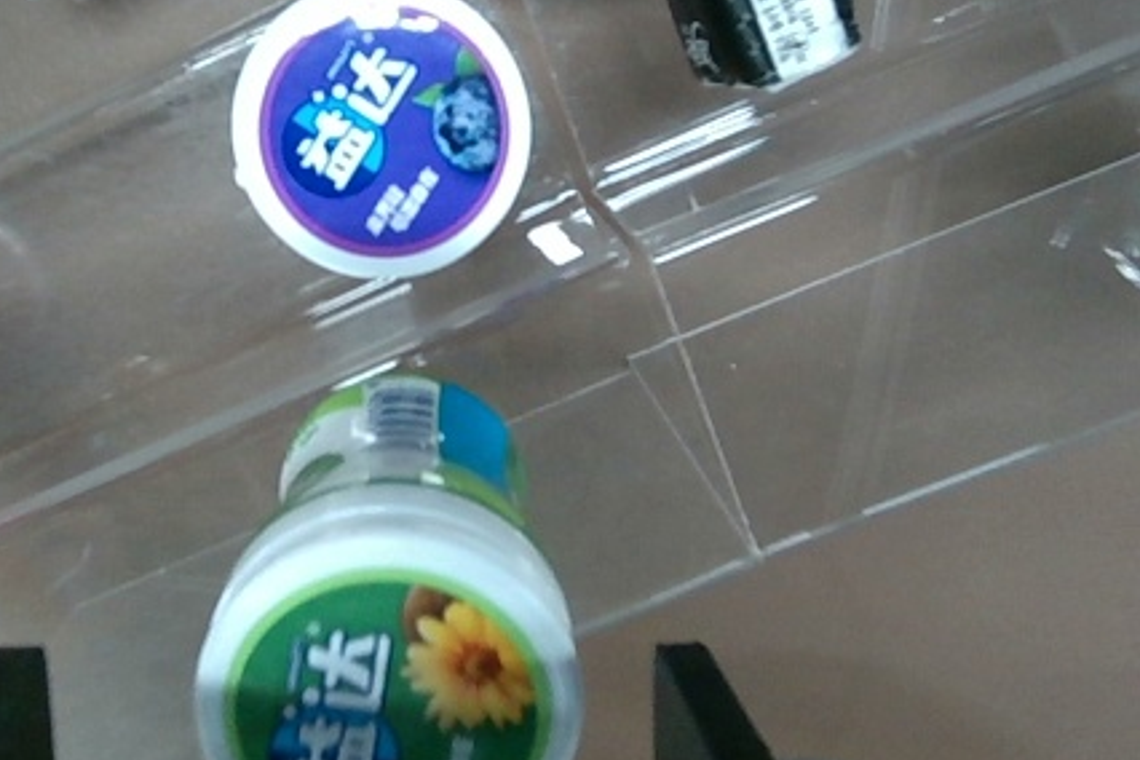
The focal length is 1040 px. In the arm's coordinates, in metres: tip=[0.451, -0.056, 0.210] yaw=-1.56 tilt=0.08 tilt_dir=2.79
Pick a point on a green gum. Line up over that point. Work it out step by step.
Green gum: pixel (392, 670)
Going straight down, the gripper lands at: (362, 655)
Offset right in the image ≈ 0.005 m
Offset up in the image ≈ 0.005 m
Image right, in the arm's axes = (cos(yaw), sin(yaw)) = (cos(-1.56), sin(-1.56)) = (0.011, -1.000)
Image up, in the arm's axes = (-sin(yaw), cos(yaw)) = (1.000, 0.011)
Move = offset right × image right + offset up × image up = 0.005 × (0.011, -1.000) + 0.005 × (1.000, 0.011) = (0.005, -0.005) m
Target = tip + move = (0.451, -0.056) + (0.005, -0.005) = (0.456, -0.061) m
Distance to move = √(0.005² + (-0.005)²) = 0.007 m
Lined up before the move (within 0.02 m)? 0.007 < 0.02, so yes
